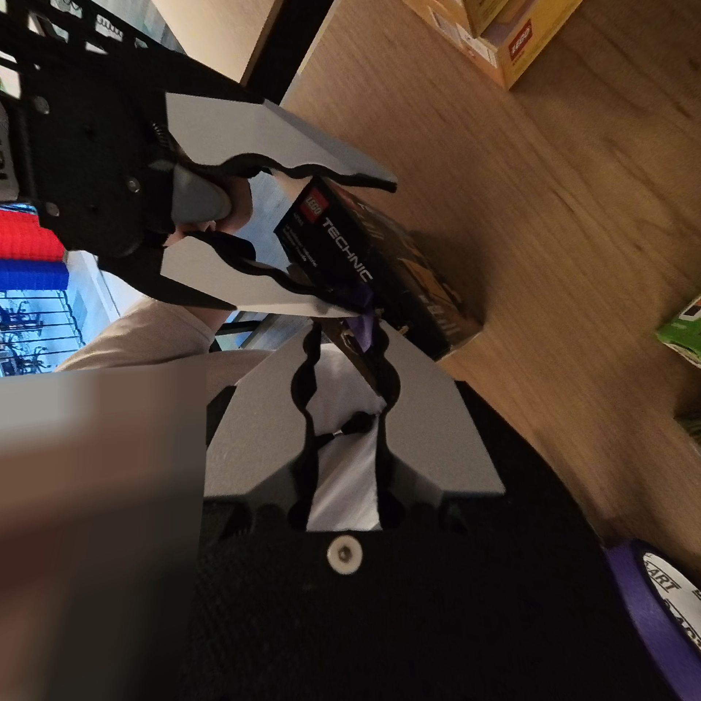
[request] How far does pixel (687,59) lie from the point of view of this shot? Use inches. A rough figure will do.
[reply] About 7 inches
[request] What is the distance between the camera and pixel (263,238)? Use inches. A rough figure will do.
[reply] About 81 inches
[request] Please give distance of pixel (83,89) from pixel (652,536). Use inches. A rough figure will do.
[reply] About 17 inches
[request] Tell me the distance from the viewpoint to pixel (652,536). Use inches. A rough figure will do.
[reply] About 9 inches
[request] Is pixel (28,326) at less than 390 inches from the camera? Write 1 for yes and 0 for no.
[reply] 1
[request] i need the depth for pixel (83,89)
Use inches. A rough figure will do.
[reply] About 5 inches
